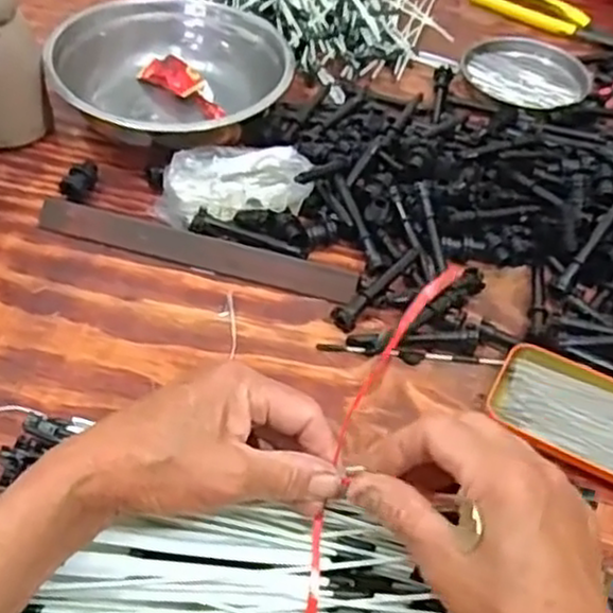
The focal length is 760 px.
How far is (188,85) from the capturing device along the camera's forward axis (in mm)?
786

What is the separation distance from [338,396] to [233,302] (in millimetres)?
117

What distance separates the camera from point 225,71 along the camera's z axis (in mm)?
791

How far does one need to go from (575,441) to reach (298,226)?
27.1cm

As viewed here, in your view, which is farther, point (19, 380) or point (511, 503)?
point (19, 380)

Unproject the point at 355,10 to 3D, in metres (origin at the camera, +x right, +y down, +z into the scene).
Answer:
(0.055, -0.334, 0.869)

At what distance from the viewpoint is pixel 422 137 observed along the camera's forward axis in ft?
2.382

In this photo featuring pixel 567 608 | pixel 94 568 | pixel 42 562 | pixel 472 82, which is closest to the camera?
pixel 567 608

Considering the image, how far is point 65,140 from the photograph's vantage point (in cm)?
74.3

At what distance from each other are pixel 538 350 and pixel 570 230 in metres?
0.133

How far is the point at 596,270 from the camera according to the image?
64.0 centimetres

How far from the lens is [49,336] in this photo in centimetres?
56.6

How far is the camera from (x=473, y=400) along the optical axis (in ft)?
1.830

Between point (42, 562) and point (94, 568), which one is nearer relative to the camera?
point (42, 562)

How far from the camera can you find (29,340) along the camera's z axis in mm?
562

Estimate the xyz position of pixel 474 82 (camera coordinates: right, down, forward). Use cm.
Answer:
(18.3, -24.4, 84.0)

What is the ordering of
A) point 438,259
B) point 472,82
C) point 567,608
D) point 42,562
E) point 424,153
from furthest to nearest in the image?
point 472,82 > point 424,153 > point 438,259 > point 42,562 > point 567,608

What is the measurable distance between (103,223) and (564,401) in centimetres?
39.3

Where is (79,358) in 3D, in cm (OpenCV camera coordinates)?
(-16.7, 3.9, 55.3)

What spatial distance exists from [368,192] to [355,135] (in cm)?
9.0

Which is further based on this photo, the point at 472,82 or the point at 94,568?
the point at 472,82

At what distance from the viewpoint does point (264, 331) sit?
1.905 ft

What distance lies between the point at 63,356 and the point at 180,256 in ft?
0.440
